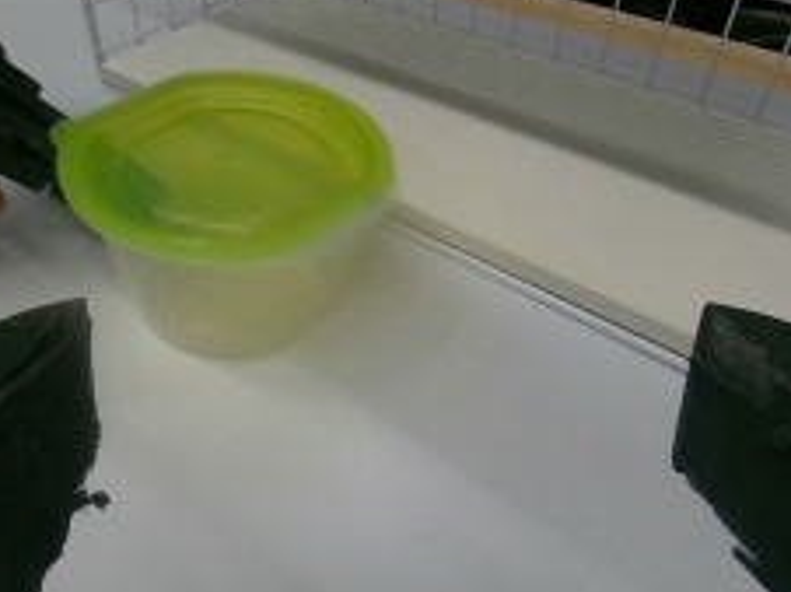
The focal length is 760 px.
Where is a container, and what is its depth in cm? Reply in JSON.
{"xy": [225, 176], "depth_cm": 27.5}
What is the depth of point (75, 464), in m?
0.087
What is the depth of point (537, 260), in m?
0.279
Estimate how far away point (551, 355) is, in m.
0.263
